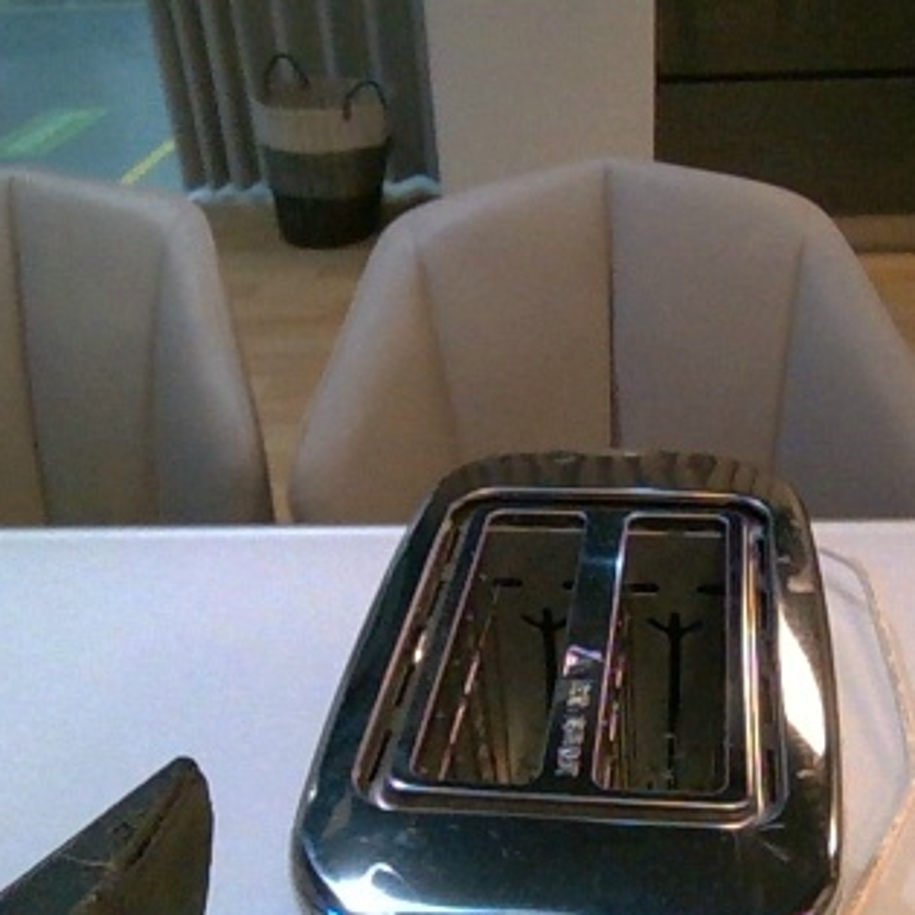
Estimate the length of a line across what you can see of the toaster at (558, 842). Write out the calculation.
Physical span ≈ 14.4 cm
Endpoints: (294, 842), (840, 842)
Span in the image = 840 − 294 = 546 px
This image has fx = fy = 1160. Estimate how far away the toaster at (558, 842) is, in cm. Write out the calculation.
Distance = focal length × physical span ÷ span in the image = 1160 × 14.4 ÷ 546 = 30.6 cm
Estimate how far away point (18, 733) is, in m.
0.623
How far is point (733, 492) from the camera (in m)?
0.446
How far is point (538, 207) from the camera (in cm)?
90.0
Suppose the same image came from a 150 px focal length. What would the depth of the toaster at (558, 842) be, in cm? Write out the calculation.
Distance = focal length × physical span ÷ span in the image = 150 × 14.4 ÷ 546 = 4.0 cm
